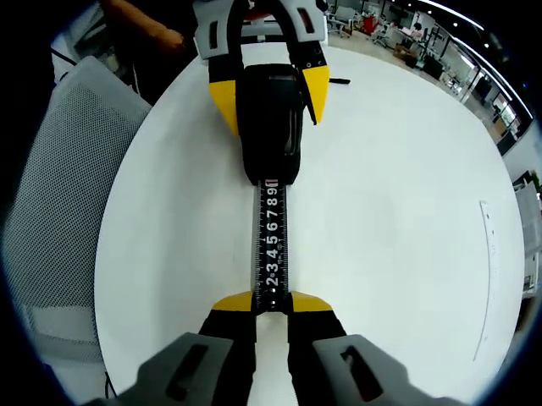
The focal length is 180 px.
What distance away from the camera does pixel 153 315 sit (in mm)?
113

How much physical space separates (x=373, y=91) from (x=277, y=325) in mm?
349

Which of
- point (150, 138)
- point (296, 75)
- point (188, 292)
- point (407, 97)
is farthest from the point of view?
point (407, 97)

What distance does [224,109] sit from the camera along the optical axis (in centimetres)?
11.5

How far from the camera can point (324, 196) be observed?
0.497ft

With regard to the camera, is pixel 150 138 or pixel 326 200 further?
pixel 150 138

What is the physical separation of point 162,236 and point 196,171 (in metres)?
0.072

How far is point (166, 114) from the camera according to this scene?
0.204m

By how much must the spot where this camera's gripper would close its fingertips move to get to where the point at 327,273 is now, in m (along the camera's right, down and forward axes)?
(0.037, -0.012, 0.003)

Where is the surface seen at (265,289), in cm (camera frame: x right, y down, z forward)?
(-0.6, 5.5, 11.4)

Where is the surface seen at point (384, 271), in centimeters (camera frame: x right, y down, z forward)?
(9.6, 5.4, 12.6)

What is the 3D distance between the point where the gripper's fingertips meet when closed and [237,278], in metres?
0.033

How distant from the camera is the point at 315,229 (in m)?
0.141

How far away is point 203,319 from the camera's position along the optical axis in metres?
0.116

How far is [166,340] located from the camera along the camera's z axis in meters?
0.105

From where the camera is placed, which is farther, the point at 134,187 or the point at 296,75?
the point at 134,187

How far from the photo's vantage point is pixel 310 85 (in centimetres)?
10.6

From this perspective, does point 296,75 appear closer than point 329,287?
Yes

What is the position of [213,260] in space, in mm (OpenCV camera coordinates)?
(-48, 40, 133)

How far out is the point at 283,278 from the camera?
0.118m

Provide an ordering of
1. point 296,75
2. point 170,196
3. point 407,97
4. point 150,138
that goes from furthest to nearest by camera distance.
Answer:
point 407,97 > point 150,138 > point 170,196 > point 296,75

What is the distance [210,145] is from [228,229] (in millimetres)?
96

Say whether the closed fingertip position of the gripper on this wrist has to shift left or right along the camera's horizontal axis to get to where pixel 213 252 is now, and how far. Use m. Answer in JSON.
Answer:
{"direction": "left", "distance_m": 0.052}

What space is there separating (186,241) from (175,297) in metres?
0.051

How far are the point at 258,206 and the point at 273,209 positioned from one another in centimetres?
1.2

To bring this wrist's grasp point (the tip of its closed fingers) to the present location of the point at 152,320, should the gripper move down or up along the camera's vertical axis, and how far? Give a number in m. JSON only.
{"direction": "down", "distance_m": 0.040}

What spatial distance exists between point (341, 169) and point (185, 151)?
0.166 m
